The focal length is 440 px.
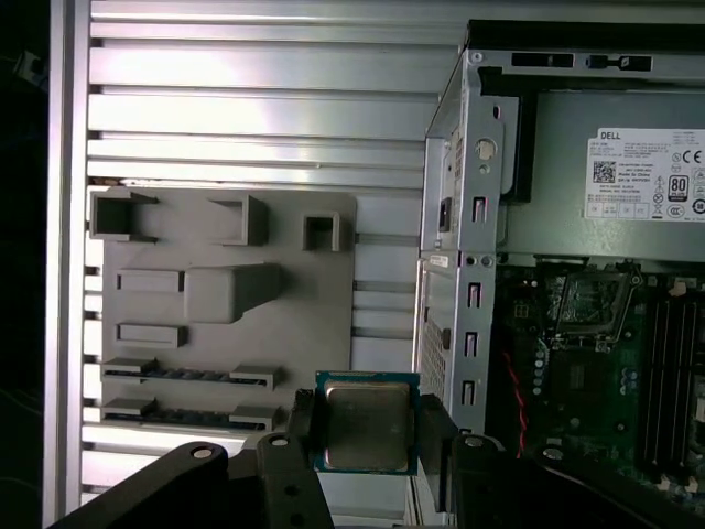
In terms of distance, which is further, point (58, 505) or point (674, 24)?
point (58, 505)

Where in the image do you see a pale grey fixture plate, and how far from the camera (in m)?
[221,320], 0.230 m

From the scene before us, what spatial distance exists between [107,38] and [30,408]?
1.335 meters

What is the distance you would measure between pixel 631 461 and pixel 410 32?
39.1 cm

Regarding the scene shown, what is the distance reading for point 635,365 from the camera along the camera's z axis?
1.126 feet

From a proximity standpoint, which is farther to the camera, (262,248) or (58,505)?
(58,505)

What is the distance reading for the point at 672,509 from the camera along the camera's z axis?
8.3cm

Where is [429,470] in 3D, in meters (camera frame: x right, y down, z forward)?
(0.024, 0.059, 0.131)

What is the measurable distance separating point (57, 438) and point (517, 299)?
0.423 meters

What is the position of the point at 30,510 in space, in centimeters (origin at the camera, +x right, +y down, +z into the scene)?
(-97.7, 72.6, 132.0)

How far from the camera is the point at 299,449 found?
109 mm

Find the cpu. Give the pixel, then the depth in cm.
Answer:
(366, 423), 15.3 cm

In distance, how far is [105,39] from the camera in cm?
37.6

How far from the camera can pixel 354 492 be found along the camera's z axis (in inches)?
14.72

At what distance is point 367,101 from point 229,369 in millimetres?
255

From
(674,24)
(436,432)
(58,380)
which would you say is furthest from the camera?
(58,380)

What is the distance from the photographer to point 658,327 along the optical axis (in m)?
0.337

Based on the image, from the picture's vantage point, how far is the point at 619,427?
1.133 feet

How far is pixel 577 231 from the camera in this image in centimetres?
20.5
